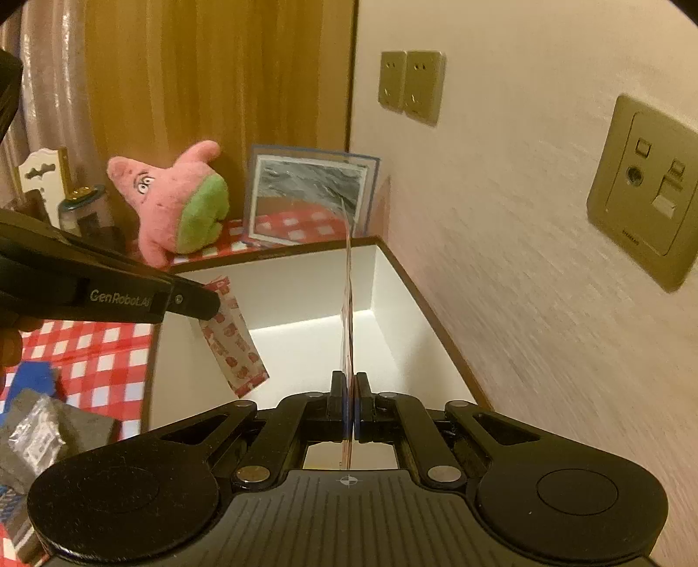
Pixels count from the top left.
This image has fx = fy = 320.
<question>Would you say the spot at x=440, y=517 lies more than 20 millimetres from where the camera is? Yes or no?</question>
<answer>yes</answer>
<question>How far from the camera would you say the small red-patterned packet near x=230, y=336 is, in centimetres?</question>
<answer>about 21.2 centimetres</answer>
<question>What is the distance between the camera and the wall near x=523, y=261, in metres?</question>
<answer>about 0.239 metres</answer>
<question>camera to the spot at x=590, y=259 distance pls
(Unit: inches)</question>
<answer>about 6.8 inches</answer>
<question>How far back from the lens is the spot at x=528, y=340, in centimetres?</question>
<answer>about 24.6 centimetres</answer>
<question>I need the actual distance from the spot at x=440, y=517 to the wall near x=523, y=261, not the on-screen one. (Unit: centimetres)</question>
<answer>about 24.4 centimetres</answer>
